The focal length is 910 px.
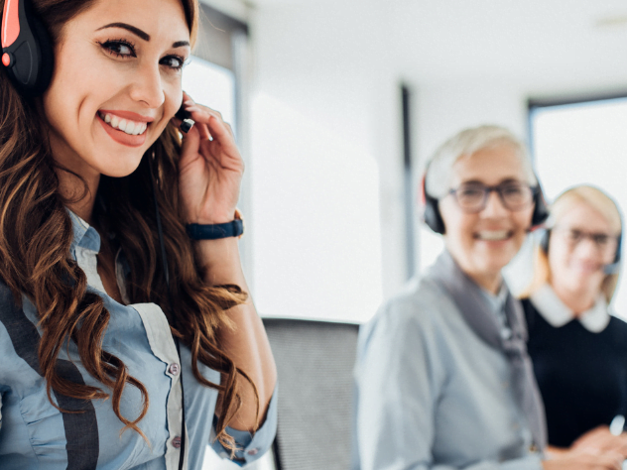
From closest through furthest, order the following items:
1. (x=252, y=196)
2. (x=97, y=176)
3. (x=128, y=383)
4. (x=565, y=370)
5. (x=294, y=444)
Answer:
(x=128, y=383) → (x=97, y=176) → (x=294, y=444) → (x=565, y=370) → (x=252, y=196)

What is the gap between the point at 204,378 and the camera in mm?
1183

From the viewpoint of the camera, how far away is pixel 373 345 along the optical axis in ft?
6.03

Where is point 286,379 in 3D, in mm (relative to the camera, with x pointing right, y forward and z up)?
(-52, 1712, -274)

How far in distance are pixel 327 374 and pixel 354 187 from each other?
9.23 feet

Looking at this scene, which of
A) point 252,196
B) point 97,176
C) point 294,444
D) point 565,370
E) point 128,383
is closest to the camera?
point 128,383

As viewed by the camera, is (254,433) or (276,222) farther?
(276,222)

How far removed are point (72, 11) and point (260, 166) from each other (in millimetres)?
3358

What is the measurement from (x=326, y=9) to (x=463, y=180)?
106 inches

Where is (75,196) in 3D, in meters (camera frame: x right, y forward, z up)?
(-0.31, 1.18, 0.05)

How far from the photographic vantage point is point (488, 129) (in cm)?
206

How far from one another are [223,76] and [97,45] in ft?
11.1

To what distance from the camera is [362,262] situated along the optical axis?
473 cm

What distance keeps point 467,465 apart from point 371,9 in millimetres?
3116

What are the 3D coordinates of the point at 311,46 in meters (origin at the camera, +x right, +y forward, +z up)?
(-0.01, 4.55, 0.93)

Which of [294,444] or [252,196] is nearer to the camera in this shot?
[294,444]

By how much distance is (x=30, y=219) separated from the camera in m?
1.04

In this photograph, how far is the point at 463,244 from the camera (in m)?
2.00

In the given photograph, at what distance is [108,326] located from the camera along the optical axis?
1.04m

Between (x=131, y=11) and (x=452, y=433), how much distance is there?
1073mm

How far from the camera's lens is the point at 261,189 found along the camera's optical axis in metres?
4.41

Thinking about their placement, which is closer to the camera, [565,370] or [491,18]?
[565,370]

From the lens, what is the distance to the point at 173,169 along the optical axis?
51.9 inches
